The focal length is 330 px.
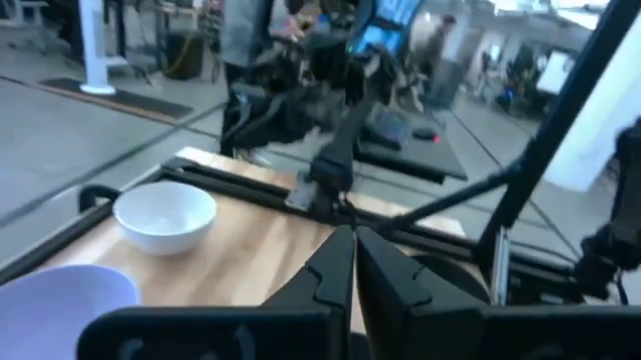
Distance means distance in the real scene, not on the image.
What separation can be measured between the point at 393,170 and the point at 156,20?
4419 millimetres

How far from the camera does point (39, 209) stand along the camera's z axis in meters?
1.860

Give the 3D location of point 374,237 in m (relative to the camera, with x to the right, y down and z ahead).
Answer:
(0.015, 0.017, 0.094)

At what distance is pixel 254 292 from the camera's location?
509 mm

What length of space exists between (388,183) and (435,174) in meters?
1.851

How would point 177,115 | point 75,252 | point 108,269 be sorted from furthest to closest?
point 177,115, point 75,252, point 108,269

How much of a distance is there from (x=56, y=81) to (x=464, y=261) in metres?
4.443

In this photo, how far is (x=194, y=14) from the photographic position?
4419 millimetres

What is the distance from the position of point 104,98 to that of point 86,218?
138.61 inches

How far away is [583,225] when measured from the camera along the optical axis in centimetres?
308.8

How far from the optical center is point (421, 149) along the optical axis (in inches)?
44.53

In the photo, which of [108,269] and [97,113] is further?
[97,113]

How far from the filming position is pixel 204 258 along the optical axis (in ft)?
1.808

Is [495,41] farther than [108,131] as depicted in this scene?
Yes

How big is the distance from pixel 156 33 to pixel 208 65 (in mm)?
949

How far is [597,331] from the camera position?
35 mm

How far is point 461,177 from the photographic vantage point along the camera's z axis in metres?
0.999

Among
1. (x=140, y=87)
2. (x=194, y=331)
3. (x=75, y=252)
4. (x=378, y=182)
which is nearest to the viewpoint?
(x=194, y=331)

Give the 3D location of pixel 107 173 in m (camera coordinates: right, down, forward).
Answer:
(-1.492, -0.042, 2.286)

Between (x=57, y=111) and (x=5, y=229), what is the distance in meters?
1.710

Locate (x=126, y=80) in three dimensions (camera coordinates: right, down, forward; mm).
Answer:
(-2407, -1241, 4061)

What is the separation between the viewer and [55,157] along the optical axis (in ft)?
7.623
